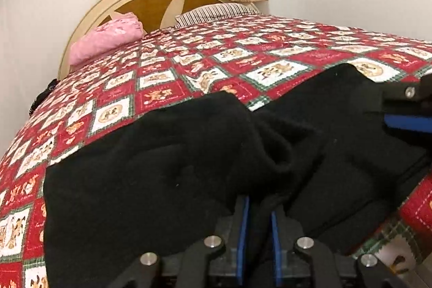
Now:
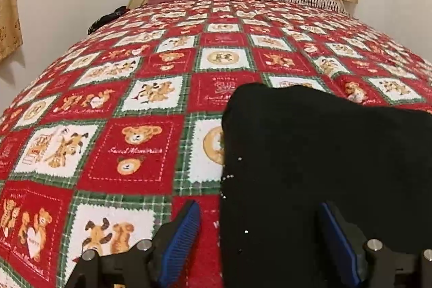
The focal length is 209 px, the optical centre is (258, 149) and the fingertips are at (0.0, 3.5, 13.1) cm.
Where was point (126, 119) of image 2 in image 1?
[43, 197]
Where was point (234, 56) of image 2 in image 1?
[119, 108]
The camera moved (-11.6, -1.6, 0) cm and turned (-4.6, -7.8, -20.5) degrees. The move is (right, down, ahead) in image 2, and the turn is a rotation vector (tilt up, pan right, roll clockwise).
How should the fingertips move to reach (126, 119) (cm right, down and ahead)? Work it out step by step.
Match in image 1: (43, 197)
Lens distortion: too large to triangulate
Estimated depth ≈ 19.2 cm
Right of the camera ≈ -14.3 cm
Down from the camera ≈ -3.2 cm
Offset = (right, down, depth) - fingertips = (-14.3, -3.2, 19.2) - (0.0, 3.5, 13.1) = (-14.3, -6.7, 6.1) cm
Between the fingers? no
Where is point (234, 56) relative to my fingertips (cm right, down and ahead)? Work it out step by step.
Match in image 1: (119, 108)
Lens distortion: too large to triangulate
Estimated depth ≈ 31.4 cm
Right of the camera ≈ -3.9 cm
Down from the camera ≈ -14.9 cm
Offset = (right, down, depth) - fingertips = (-3.9, -14.9, 31.4) - (0.0, 3.5, 13.1) = (-3.9, -18.4, 18.3) cm
Between the fingers? no
